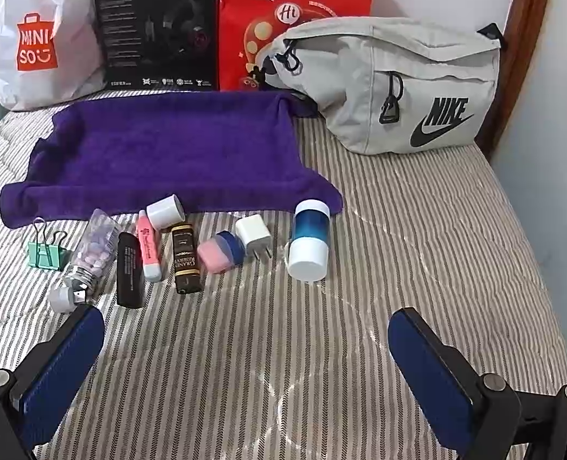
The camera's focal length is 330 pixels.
depth of the pink highlighter at [149, 247] = 0.301 m
range to the black tube at [129, 272] = 0.281 m
3D dist the black tube at [129, 272] to the pink highlighter at [149, 247] = 0.032 m
distance camera to the grey Nike waist bag at [398, 88] = 0.371 m
estimated depth of the green binder clip at [45, 253] = 0.277 m
the white charger plug at [255, 237] camera distance = 0.309 m
camera-nearest of the dark gold-lettered tube at [185, 258] and the purple towel at [170, 153] = the dark gold-lettered tube
